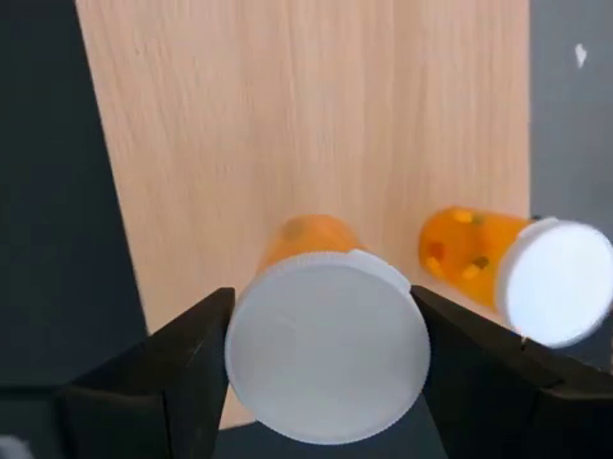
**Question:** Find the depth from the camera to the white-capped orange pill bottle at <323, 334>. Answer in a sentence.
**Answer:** From where the picture was taken, the white-capped orange pill bottle at <323, 334> is about 8.7 centimetres away.

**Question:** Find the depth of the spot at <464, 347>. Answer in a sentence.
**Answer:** From where the picture was taken, the spot at <464, 347> is about 7.8 centimetres away.

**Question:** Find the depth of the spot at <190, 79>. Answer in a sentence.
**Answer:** From where the picture was taken, the spot at <190, 79> is about 16.8 centimetres away.

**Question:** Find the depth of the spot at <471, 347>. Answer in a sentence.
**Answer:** From where the picture was taken, the spot at <471, 347> is about 7.6 centimetres away.

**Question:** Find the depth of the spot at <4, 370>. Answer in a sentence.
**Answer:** From where the picture was taken, the spot at <4, 370> is about 21.1 centimetres away.

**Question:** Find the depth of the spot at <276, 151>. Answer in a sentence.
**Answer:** From where the picture was taken, the spot at <276, 151> is about 18.2 centimetres away.

